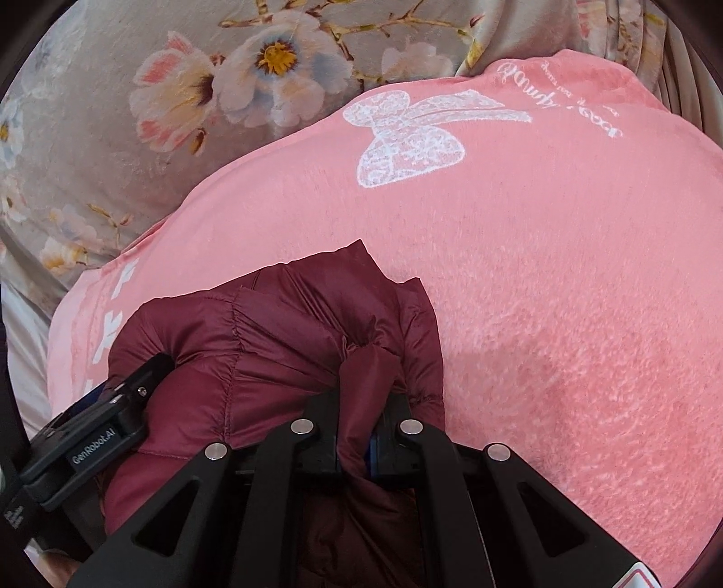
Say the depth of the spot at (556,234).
The camera is separated from the spot at (556,234) by 13.4 centimeters.
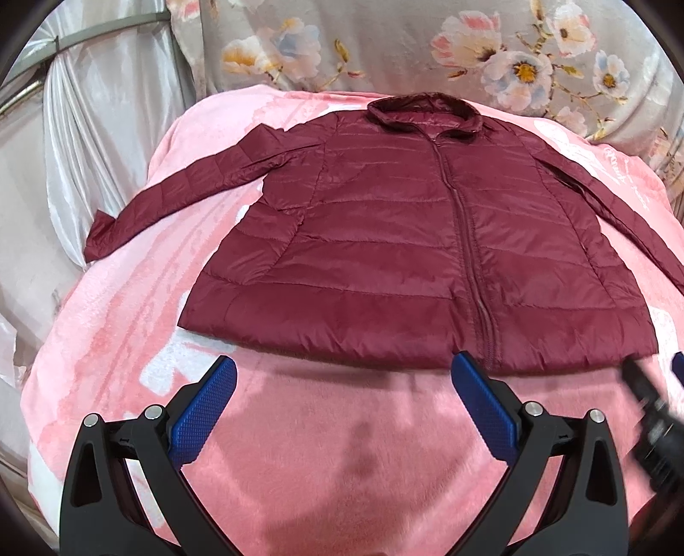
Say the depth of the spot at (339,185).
The camera is separated from the spot at (339,185) by 32.0 centimeters.
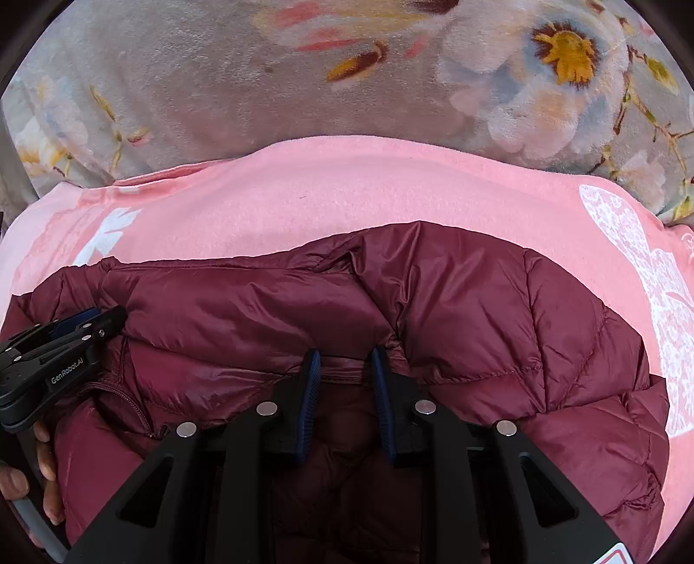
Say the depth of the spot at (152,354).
The camera is separated from the spot at (152,354) by 11.7 centimeters.
